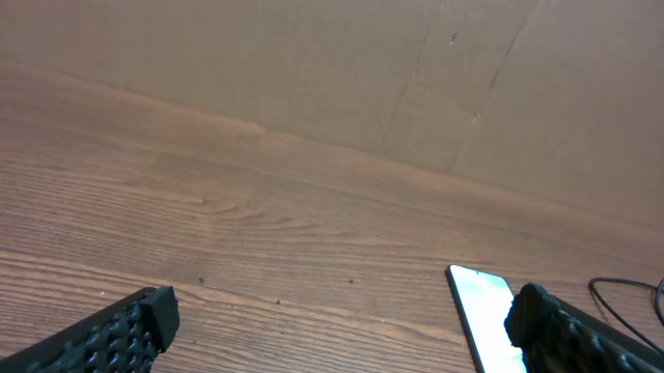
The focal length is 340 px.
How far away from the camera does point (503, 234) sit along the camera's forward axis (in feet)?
1.69

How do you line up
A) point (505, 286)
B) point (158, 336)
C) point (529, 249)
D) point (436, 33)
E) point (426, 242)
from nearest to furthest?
1. point (158, 336)
2. point (505, 286)
3. point (426, 242)
4. point (529, 249)
5. point (436, 33)

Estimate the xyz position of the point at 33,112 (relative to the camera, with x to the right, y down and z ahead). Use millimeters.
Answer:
(-383, -96, 427)

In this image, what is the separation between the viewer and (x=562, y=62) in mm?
568

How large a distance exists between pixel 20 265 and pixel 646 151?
3.104ft

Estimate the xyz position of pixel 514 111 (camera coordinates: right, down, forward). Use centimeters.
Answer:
(32.8, -13.7, 60.6)

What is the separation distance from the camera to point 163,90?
571mm

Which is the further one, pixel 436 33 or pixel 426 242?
pixel 436 33

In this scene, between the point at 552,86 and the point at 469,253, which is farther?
the point at 552,86

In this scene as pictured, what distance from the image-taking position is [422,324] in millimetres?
319

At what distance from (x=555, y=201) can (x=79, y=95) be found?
2.895ft

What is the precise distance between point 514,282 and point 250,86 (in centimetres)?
49.2

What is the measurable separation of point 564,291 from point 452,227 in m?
0.16

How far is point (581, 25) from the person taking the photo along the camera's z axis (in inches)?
21.28

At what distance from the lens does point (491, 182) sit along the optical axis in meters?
0.67

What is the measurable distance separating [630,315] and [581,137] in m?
0.34

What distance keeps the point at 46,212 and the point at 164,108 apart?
28.9 centimetres

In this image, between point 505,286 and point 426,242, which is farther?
point 426,242

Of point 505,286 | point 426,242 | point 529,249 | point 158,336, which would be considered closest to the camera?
point 158,336

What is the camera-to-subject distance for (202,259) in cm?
30.8

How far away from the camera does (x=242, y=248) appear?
0.34 metres

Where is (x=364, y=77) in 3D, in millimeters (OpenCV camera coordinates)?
(54, -187, 571)

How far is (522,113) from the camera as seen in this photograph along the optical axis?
0.61 meters
